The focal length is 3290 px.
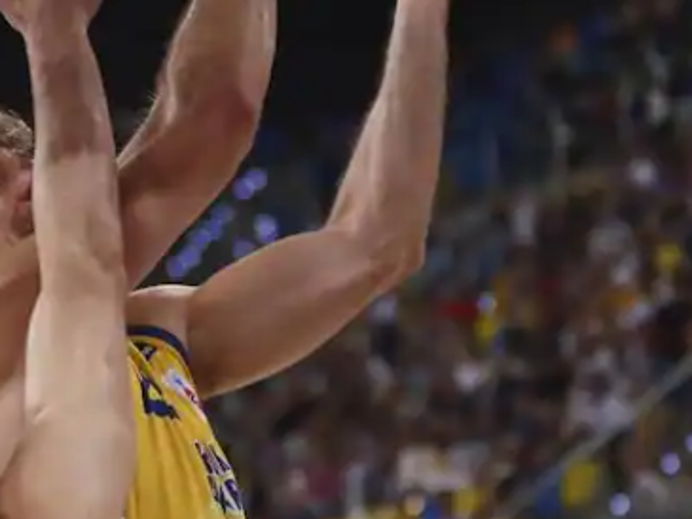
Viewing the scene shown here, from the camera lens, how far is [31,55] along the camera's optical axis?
3237mm

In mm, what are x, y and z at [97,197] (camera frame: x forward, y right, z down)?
(3193, -241, -60)

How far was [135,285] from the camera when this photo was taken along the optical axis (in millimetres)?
4006

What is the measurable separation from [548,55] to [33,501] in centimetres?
1943

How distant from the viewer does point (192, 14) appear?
13.0 feet

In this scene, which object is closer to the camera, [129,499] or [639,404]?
[129,499]

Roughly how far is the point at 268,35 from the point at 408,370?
1573 centimetres

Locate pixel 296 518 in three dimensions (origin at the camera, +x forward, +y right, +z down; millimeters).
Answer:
(18069, -271, 1421)

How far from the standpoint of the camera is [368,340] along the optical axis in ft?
66.7

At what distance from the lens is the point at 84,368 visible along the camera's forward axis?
122 inches

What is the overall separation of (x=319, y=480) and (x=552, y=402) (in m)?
1.39

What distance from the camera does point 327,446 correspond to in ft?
61.8

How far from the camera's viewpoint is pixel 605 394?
17.7 m

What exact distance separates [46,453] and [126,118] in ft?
62.4

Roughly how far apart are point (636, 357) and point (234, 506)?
46.0 feet

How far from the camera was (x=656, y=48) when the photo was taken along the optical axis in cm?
2069

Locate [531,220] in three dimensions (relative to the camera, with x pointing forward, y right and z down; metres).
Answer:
(20.42, 1.15, -0.24)

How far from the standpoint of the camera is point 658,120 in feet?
65.4

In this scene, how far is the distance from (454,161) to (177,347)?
18.4 meters
